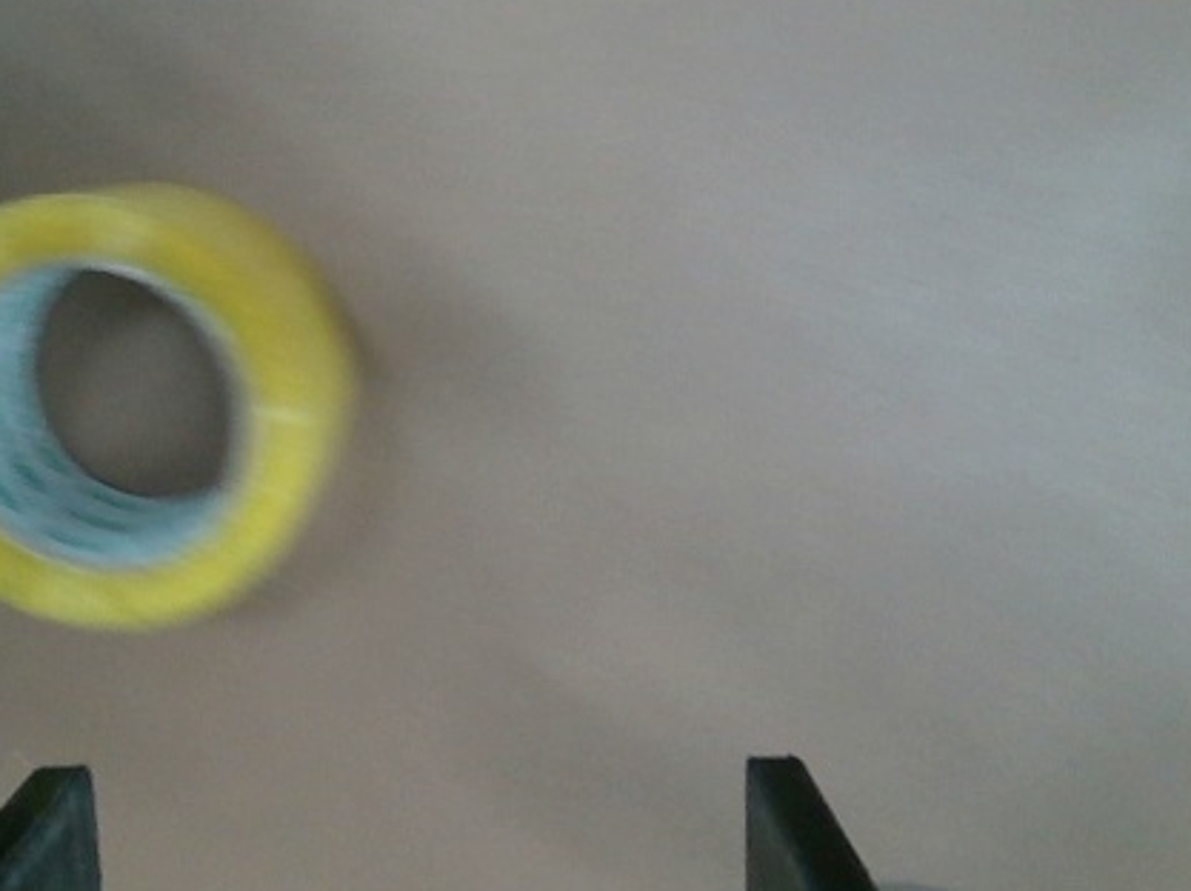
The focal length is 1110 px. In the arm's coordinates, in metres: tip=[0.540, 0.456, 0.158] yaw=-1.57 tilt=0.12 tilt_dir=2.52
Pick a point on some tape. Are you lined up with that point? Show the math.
Tape: at (295, 404)
Going straight down, the gripper lands at: (494, 467)
Offset right in the image ≈ -0.045 m
Offset up in the image ≈ 0.029 m
Image right, in the arm's axes = (cos(yaw), sin(yaw)) = (cos(-1.57), sin(-1.57)) = (0.001, -1.000)
Image up, in the arm's axes = (-sin(yaw), cos(yaw)) = (1.000, 0.001)
Move = offset right × image right + offset up × image up = -0.045 × (0.001, -1.000) + 0.029 × (1.000, 0.001) = (0.029, 0.045) m
Target = tip + move = (0.540, 0.456) + (0.029, 0.045) = (0.569, 0.501) m
Length of the move = √(0.029² + 0.045²) = 0.054 m
Lined up (within 0.02 m)? 0.054 ≥ 0.02, so no
